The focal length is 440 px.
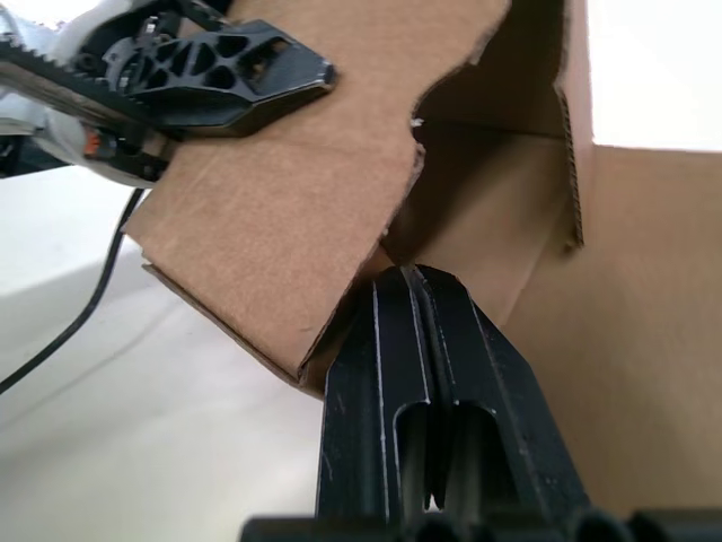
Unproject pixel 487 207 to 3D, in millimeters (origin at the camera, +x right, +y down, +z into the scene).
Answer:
(41, -17, 129)

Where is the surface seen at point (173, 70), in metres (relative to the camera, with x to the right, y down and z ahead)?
(-0.052, -0.057, 0.129)

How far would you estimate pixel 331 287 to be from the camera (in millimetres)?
77

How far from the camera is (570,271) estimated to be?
0.108 meters

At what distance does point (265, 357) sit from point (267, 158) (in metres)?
0.047

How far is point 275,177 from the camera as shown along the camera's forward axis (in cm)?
9.7

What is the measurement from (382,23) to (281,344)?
2.80 inches

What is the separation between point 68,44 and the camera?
0.131 metres

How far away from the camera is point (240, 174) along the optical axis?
0.105 m

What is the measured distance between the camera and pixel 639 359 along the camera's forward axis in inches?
3.55

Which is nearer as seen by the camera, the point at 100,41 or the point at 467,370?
the point at 467,370

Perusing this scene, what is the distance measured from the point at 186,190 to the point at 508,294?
8.9 centimetres

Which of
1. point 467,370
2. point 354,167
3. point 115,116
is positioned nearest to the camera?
point 467,370

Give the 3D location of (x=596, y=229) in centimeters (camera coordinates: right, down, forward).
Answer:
(6.3, -0.9, 11.1)

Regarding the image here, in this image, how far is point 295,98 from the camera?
0.100m

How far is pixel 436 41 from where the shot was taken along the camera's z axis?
0.084m

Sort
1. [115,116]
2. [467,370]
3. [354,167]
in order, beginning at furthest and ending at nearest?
[115,116]
[354,167]
[467,370]

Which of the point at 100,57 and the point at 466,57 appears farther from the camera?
the point at 100,57

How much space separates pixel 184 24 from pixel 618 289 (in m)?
0.138

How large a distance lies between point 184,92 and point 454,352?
107 millimetres

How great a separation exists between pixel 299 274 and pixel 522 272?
0.063 m

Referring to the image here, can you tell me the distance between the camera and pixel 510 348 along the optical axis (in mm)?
67
